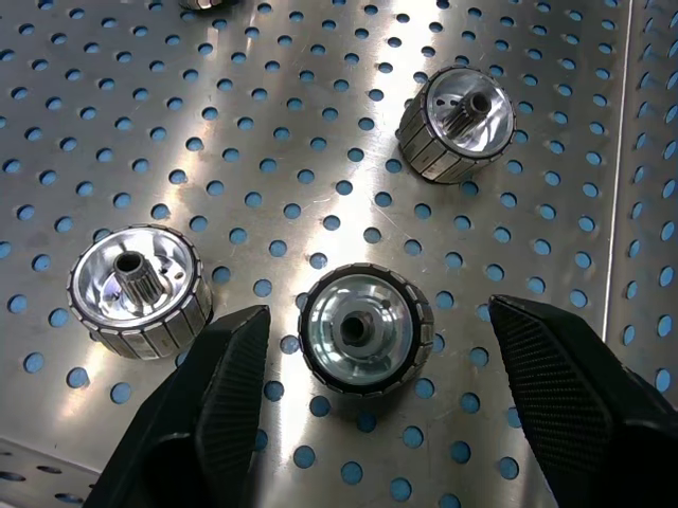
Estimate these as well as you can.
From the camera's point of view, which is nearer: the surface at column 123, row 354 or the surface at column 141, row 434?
the surface at column 141, row 434
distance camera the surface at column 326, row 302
11.3 centimeters
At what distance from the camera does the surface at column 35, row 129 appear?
16.1 centimeters
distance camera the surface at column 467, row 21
19.1 centimeters
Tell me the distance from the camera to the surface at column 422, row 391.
13.1 centimeters
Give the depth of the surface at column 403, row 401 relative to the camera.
12.9 centimeters
